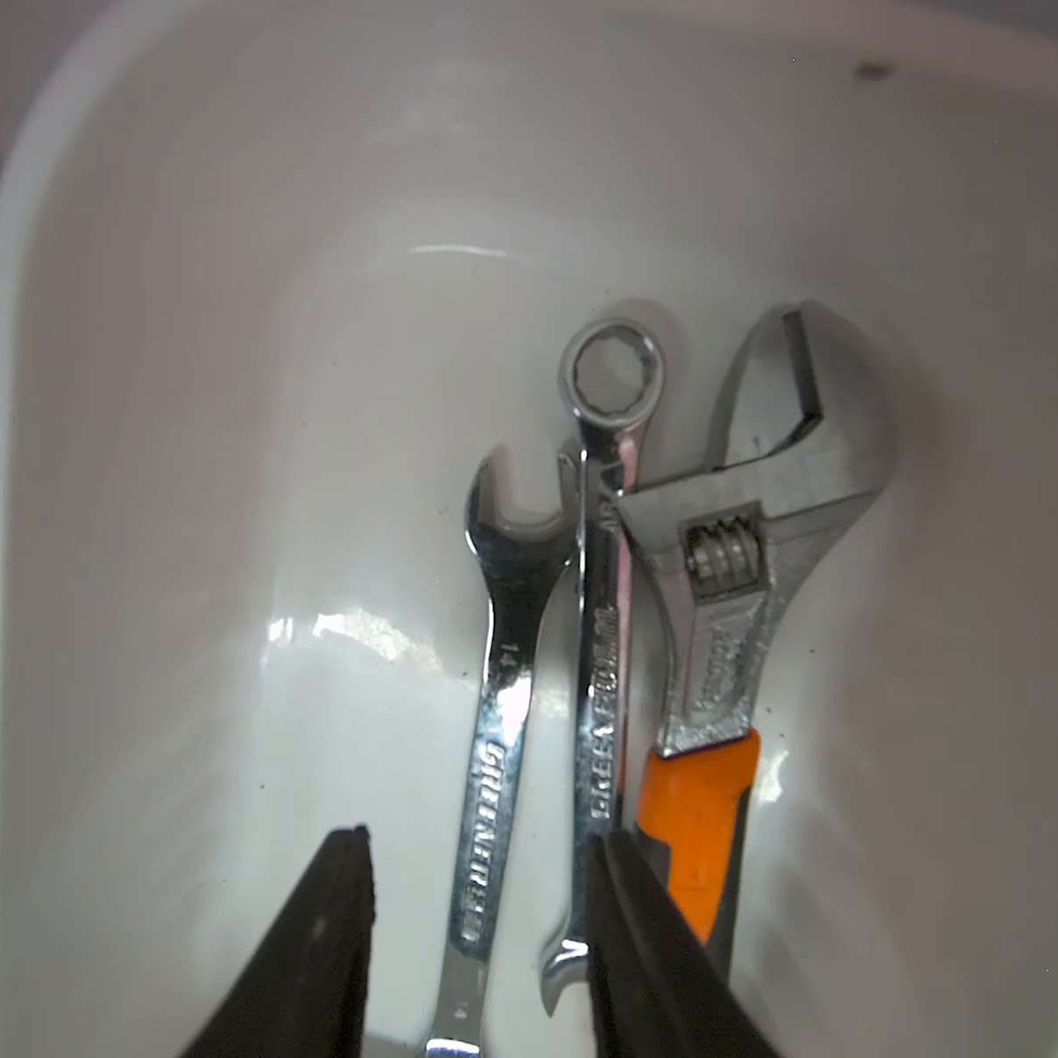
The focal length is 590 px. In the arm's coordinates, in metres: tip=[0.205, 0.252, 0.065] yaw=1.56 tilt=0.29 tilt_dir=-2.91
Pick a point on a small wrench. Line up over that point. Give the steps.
Small wrench: at (610, 428)
Going straight down, the gripper lands at: (517, 696)
Error right in the picture ~ 0.021 m
Error up in the picture ~ 0.063 m
Picture right, in the arm's axes = (cos(yaw), sin(yaw)) = (cos(1.56), sin(1.56)) = (0.011, 1.000)
Picture up, in the arm's axes = (-sin(yaw), cos(yaw)) = (-1.000, 0.011)
Move = error right * picture right + error up * picture up = 0.021 * (0.011, 1.000) + 0.063 * (-1.000, 0.011) = (-0.063, 0.022) m
Target = tip + move = (0.205, 0.252) + (-0.063, 0.022) = (0.142, 0.274) m
Distance to move = sqrt((-0.063)**2 + 0.022**2) = 0.067 m
Lined up before moving (within 0.02 m)? 0.067 >= 0.02, so no
